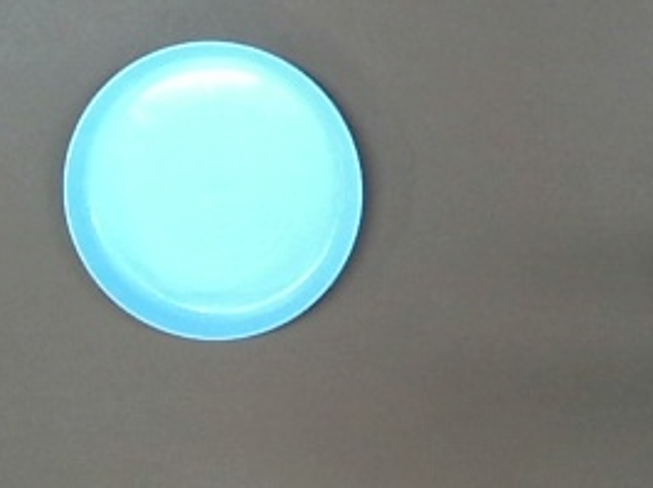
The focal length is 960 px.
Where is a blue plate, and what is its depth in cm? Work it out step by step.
Position in the image: (210, 161)
Opposite edges: (65, 191), (360, 191)
Apparent size = 360 - 65 = 295 px
Physical size ~ 18.4 cm
Distance from the camera = focal length * physical size / apparent size = 960 * 18.4 / 295 = 59.9 cm
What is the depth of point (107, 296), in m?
0.62
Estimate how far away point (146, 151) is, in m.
0.60
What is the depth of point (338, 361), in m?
0.62
